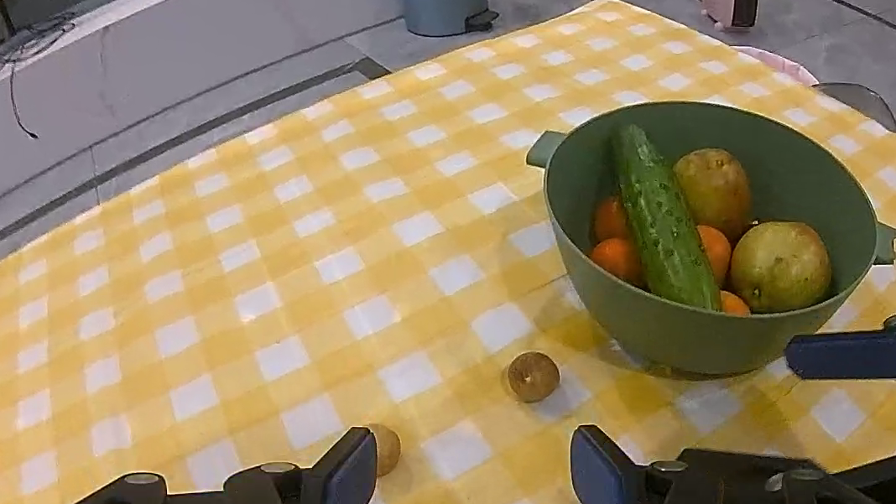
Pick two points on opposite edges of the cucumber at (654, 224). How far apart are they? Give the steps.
True size ≈ 3.3 cm
Edge pixels: (632, 232), (688, 212)
Size in the image = sqrt((688 - 632)^2 + (232 - 212)^2) = 59 px
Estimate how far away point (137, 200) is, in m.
0.511
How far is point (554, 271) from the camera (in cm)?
40.5
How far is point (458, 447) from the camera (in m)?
0.323
